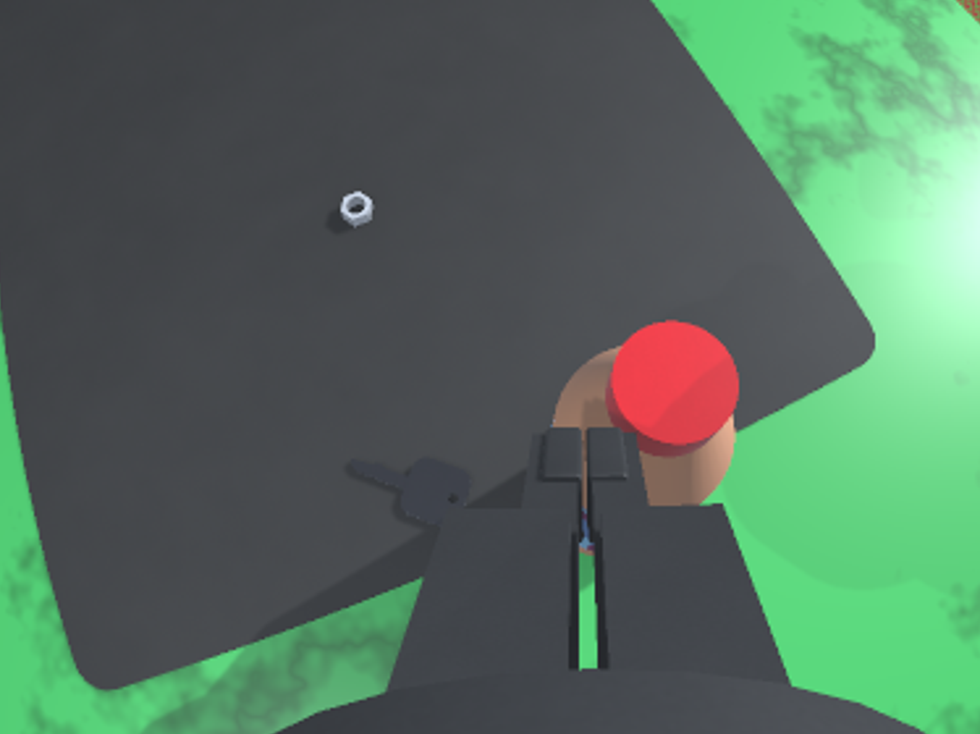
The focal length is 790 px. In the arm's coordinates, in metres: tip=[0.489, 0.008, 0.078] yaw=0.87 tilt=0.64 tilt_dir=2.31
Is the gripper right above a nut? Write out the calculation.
Nut: at (360, 216)
Going straight down, the gripper lands at: (550, 538)
Error right in the picture ≈ -0.086 m
Error up in the picture ≈ 0.136 m
Picture right, in the arm's axes = (cos(yaw), sin(yaw)) = (cos(0.87), sin(0.87)) = (0.645, 0.764)
Picture up, in the arm's axes = (-sin(yaw), cos(yaw)) = (-0.764, 0.645)
Move = error right * picture right + error up * picture up = -0.086 * (0.645, 0.764) + 0.136 * (-0.764, 0.645) = (-0.159, 0.022) m
New position = tip + move = (0.489, 0.008) + (-0.159, 0.022) = (0.330, 0.030) m
Length of the move = sqrt((-0.159)^2 + 0.022^2) = 0.161 m
Lined up (within 0.02 m)? 0.161 >= 0.02, so no
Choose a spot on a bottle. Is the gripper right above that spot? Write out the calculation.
Bottle: at (661, 407)
Going straight down, the gripper lands at: (550, 538)
Error right in the picture ≈ 0.017 m
Error up in the picture ≈ 0.012 m
Picture right, in the arm's axes = (cos(yaw), sin(yaw)) = (cos(0.87), sin(0.87)) = (0.645, 0.764)
Picture up, in the arm's axes = (-sin(yaw), cos(yaw)) = (-0.764, 0.645)
Move = error right * picture right + error up * picture up = 0.017 * (0.645, 0.764) + 0.012 * (-0.764, 0.645) = (0.002, 0.021) m
New position = tip + move = (0.489, 0.008) + (0.002, 0.021) = (0.491, 0.029) m
Length of the move = sqrt(0.002^2 + 0.021^2) = 0.021 m
Lined up (within 0.02 m)? 0.021 >= 0.02, so no
